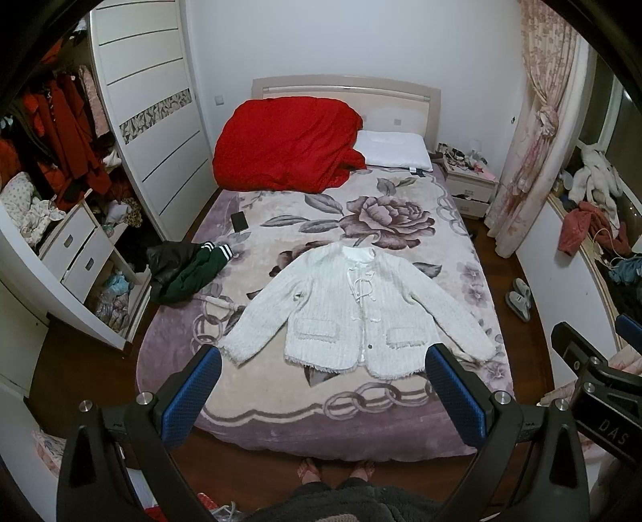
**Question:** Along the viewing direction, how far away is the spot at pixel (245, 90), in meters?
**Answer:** Approx. 0.977 m.

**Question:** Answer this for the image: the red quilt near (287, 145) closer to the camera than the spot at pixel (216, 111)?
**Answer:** Yes.

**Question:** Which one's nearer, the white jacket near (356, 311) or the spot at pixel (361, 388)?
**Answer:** The spot at pixel (361, 388).

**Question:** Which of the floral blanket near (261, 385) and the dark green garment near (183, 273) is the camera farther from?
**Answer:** The dark green garment.

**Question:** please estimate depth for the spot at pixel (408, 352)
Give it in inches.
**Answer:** Approx. 12.7 in.

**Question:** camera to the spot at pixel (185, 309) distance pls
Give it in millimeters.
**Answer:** Approx. 379 mm.

